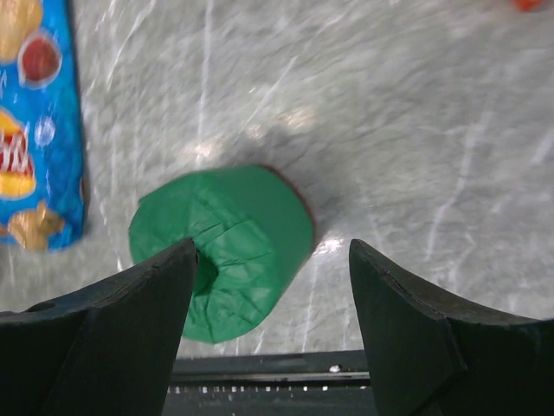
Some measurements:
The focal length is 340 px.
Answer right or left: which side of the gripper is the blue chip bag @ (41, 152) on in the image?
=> Left
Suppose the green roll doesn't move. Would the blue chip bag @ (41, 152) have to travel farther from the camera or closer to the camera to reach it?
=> Closer
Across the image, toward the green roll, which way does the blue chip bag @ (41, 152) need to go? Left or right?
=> Right
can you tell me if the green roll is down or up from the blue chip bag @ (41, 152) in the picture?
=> Down
